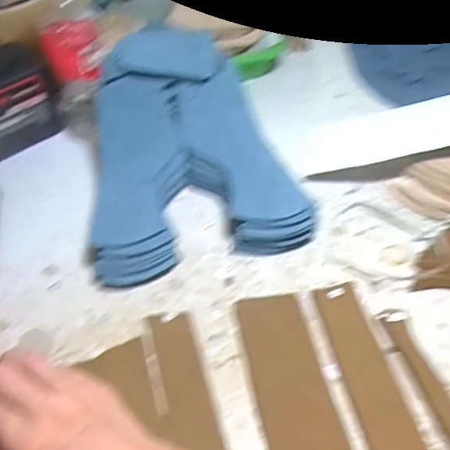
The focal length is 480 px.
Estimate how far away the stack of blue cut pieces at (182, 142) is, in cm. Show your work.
Edges: (162, 24), (160, 275)
Actual span ≈ 24.8 cm
Span in the image = √((162 − 160)² + (275 − 24)²) = 251 px
Depth = focal length × actual span / span in the image = 480 × 24.8 / 251 = 47.4 cm
